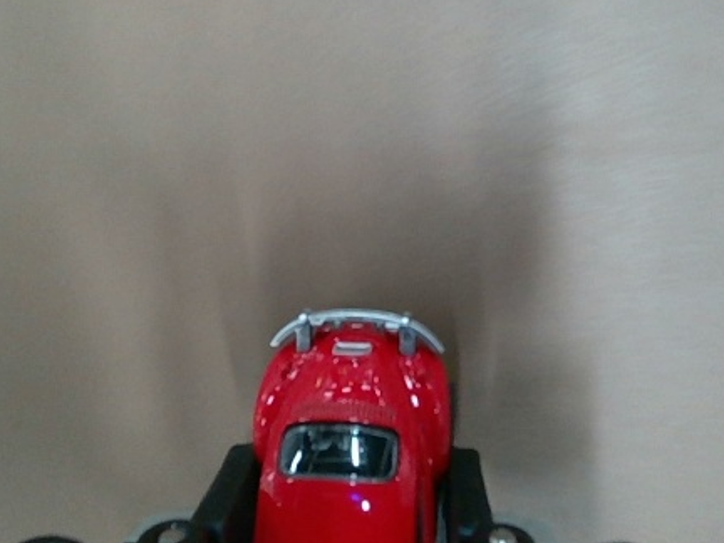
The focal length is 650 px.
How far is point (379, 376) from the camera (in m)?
0.138
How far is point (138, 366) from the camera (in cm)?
16.7
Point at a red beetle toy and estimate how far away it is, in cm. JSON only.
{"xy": [352, 493], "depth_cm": 12.5}
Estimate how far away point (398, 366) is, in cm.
14.3
